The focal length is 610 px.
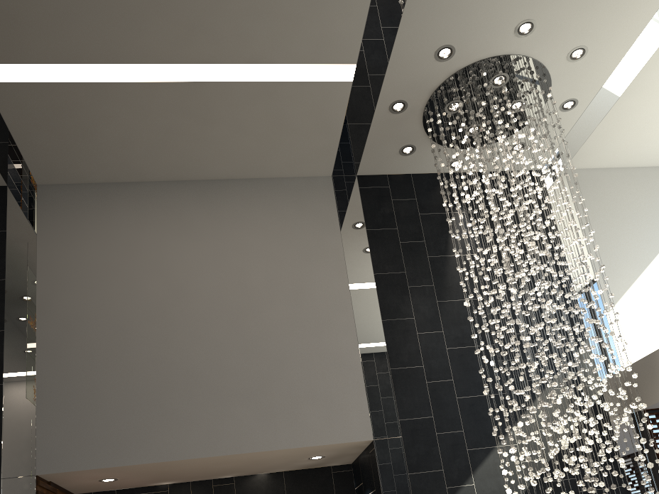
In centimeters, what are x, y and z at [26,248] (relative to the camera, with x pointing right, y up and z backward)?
(-312, -3, -645)

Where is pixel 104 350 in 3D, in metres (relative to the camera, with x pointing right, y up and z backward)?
(-2.24, -1.01, -6.01)

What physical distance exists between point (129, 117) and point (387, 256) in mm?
2965

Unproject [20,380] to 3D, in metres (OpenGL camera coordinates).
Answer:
(-2.97, -1.26, -5.74)

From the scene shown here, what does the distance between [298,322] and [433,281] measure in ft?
5.30

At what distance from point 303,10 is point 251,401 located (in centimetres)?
345

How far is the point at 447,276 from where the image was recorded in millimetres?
6984

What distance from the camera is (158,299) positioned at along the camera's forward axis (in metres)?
6.36

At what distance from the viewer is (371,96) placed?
6441mm

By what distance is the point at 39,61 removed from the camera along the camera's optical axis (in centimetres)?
555

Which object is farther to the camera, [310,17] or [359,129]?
[359,129]

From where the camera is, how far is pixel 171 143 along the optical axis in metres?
6.61

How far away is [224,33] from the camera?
558 centimetres

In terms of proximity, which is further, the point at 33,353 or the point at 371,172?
the point at 371,172

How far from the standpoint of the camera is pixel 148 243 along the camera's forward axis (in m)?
6.68

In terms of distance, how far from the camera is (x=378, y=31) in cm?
579

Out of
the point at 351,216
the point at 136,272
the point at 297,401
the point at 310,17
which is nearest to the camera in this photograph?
the point at 310,17

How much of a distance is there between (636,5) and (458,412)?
3989mm

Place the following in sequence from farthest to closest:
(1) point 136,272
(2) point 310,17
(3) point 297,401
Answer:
1. (1) point 136,272
2. (3) point 297,401
3. (2) point 310,17

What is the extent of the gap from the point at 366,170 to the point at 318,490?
378cm

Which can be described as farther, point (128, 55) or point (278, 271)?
point (278, 271)

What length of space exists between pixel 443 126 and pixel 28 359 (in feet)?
16.0

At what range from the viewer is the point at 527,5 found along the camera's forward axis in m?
5.79
